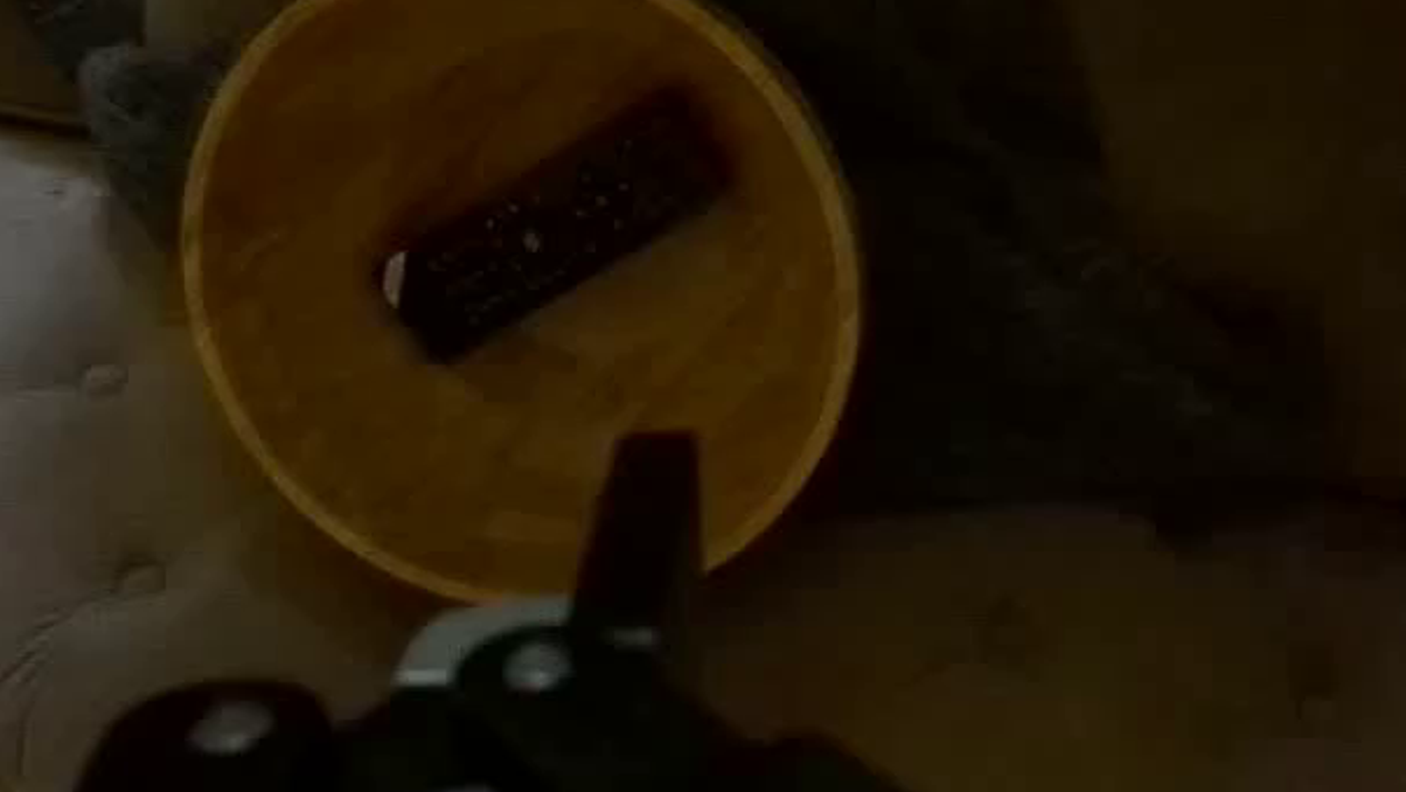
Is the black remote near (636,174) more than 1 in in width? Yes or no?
Yes.
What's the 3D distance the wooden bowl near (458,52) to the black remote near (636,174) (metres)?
0.094 m.
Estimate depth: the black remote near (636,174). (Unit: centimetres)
76.4 cm.
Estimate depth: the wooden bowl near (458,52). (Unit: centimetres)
75.6 cm.
